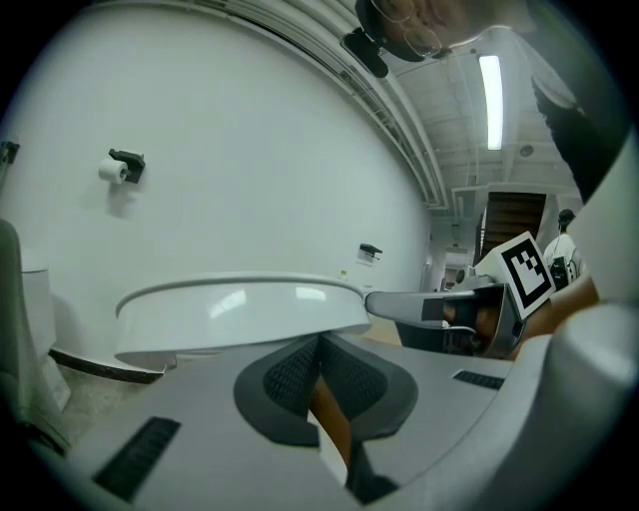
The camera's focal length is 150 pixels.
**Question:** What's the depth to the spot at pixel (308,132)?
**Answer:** 89.6 centimetres.

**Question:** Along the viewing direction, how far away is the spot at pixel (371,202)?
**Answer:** 143.9 centimetres.

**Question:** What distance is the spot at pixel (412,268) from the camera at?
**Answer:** 250.6 centimetres.

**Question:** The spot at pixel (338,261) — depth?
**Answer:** 120.3 centimetres.

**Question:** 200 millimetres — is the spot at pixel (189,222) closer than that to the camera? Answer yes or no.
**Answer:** No.

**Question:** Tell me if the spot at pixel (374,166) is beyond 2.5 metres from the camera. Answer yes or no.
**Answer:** No.

